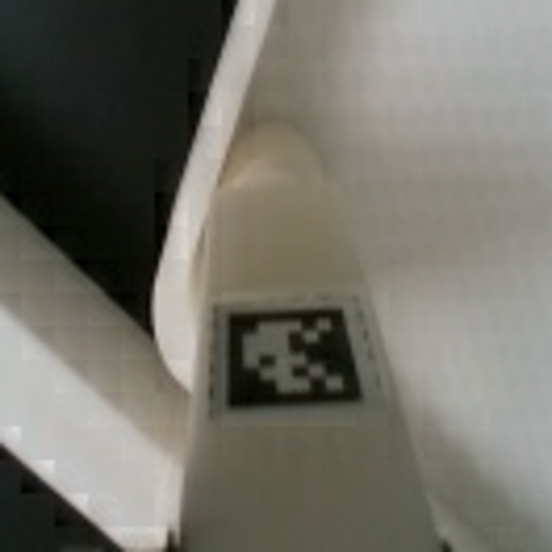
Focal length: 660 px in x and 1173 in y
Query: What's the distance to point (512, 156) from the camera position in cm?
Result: 18.6 centimeters
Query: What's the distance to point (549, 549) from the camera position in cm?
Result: 21.3 centimeters
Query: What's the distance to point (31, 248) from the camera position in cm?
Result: 18.5 centimeters
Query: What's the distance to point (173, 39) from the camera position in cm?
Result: 18.0 centimeters
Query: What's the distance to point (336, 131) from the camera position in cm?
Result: 18.4 centimeters
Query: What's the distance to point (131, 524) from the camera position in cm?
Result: 17.5 centimeters
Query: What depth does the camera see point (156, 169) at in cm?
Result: 18.8 centimeters
